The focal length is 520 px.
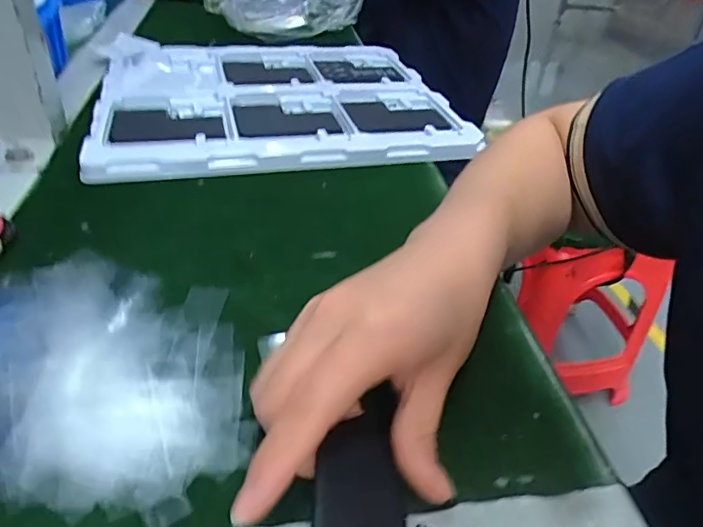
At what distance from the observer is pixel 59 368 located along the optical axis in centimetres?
23.2

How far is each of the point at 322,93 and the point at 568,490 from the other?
41.0cm

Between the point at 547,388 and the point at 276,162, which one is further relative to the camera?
the point at 276,162

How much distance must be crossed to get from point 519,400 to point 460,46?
0.87 m

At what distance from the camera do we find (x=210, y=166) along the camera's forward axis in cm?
38.0

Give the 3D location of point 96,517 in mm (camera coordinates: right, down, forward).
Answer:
(-92, 91, 186)

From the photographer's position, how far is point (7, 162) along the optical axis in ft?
1.20

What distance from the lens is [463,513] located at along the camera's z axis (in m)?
0.20

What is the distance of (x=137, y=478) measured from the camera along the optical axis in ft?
0.65

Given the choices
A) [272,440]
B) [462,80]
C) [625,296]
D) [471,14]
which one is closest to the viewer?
[272,440]

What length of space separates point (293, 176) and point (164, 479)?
9.96 inches

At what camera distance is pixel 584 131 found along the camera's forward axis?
0.32m

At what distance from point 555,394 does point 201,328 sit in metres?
0.18

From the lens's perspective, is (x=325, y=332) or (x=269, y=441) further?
(x=325, y=332)

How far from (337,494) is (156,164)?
27.6cm

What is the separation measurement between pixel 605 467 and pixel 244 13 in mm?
633

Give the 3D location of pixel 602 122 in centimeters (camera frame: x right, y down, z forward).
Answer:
(15.1, -8.5, 31.2)

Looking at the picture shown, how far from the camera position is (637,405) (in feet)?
3.90

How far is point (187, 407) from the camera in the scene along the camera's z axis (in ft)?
0.74

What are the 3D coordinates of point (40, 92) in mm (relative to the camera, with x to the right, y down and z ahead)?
(-226, -125, 377)

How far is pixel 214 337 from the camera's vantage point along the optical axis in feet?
0.84

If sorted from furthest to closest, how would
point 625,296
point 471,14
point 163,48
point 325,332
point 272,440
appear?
point 625,296 → point 471,14 → point 163,48 → point 325,332 → point 272,440
